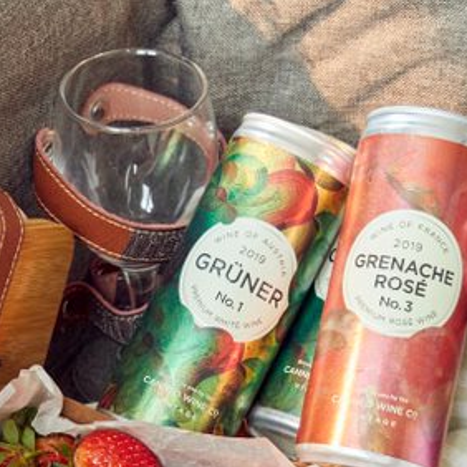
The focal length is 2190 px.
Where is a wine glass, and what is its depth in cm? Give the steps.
Location: (136, 148)
Opposite edges: (136, 48), (136, 307)
Size in the image = 307 - 48 = 259 px
True size ≈ 10.4 cm
Depth = focal length × true size / size in the image = 2190 × 10.4 / 259 = 87.9 cm
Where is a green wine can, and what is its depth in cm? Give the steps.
Location: (235, 280)
Opposite edges: (159, 423), (315, 131)
Size in the image = √((315 - 159)² + (423 - 131)²) = 331 px
True size ≈ 12.7 cm
Depth = focal length × true size / size in the image = 2190 × 12.7 / 331 = 84.0 cm
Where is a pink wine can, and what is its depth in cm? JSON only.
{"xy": [399, 292], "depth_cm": 80.6}
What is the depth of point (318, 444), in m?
0.807
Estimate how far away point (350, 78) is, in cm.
89.5
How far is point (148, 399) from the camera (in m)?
0.847
